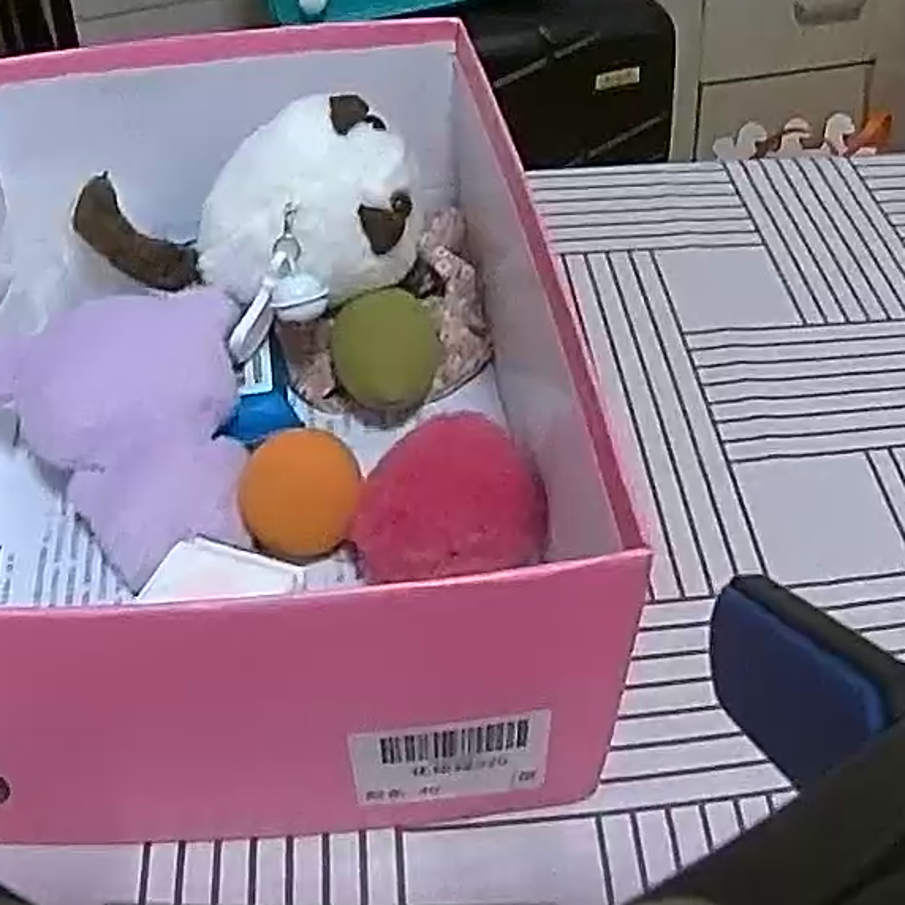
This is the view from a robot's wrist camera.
The width of the orange soft ball at (306, 480) is 3.8 centimeters.
Comparing the fuzzy pink ball at (454, 502) and the green ball at (385, 344), the smaller distance from the camera belongs to the fuzzy pink ball.
The range from the camera to the lilac plush at (121, 394) is 38.8 centimeters.
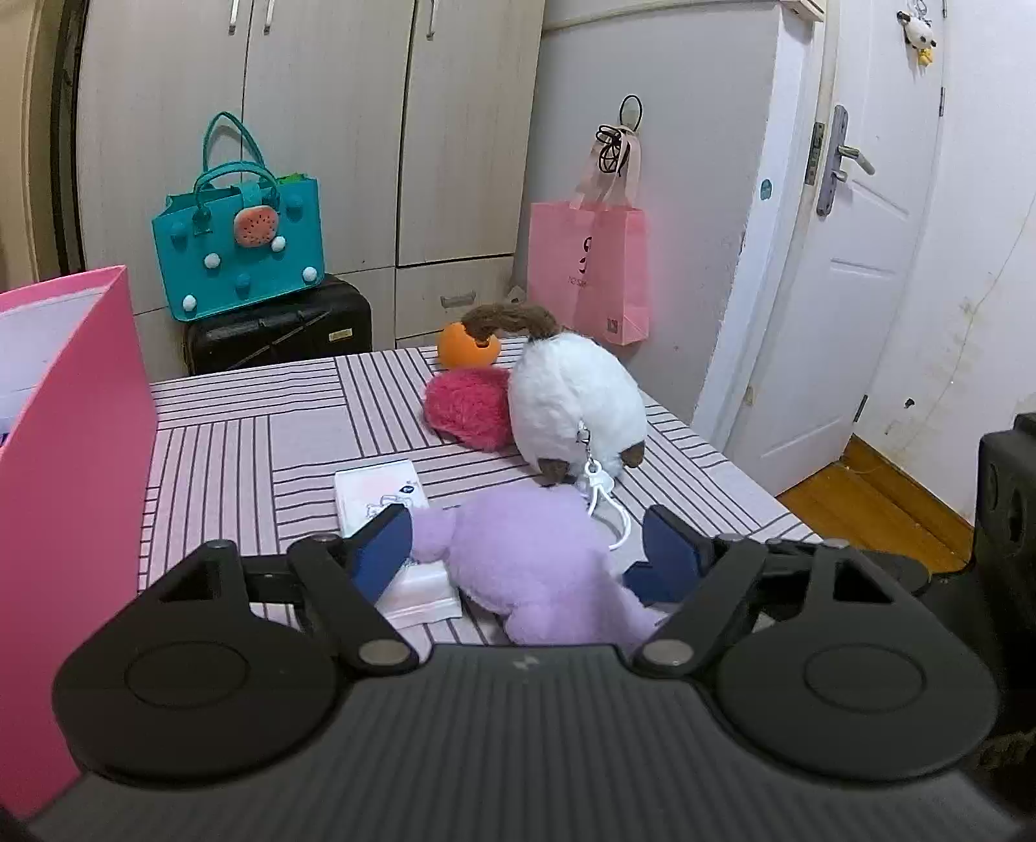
The width of the white plush at (566, 381) is 7.3 centimeters.
Comparing the teal bag at (246, 243) and the pink bag at (588, 243), the smaller distance from the camera belongs to the teal bag.
The range from the camera to the white plush at (566, 381) is 24.1 centimeters.
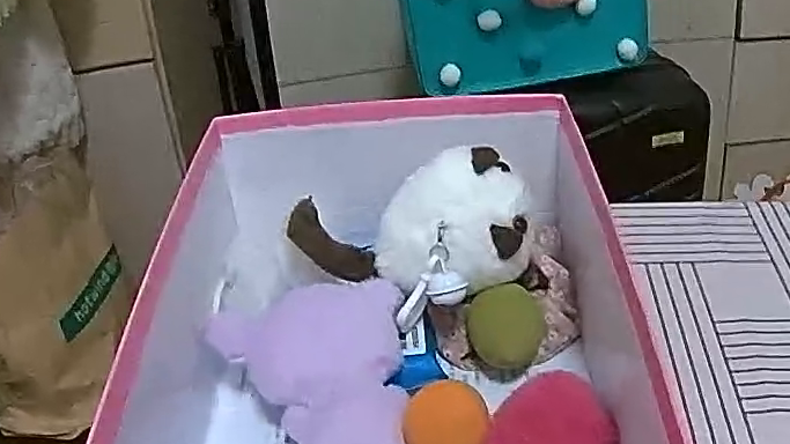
The width of the green ball at (503, 317) is 4.1 centimeters.
Comparing the fuzzy pink ball at (555, 431) and the green ball at (503, 317), the smaller distance from the camera belongs to the fuzzy pink ball.
The range from the camera to the orange soft ball at (445, 416) is 39.6 centimeters.
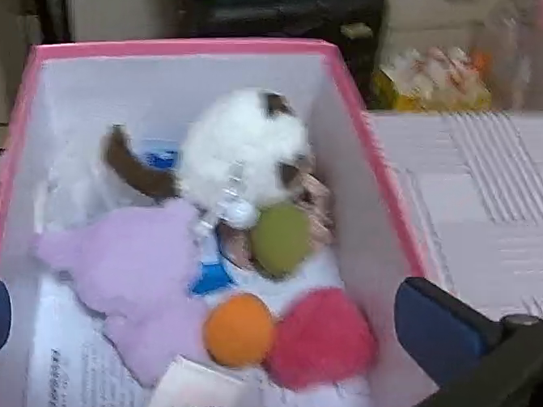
Comparing the fuzzy pink ball at (322, 334) and the green ball at (282, 235), the smaller distance from the camera belongs to the fuzzy pink ball.
The range from the camera to the orange soft ball at (237, 327) is 32.8 centimeters.
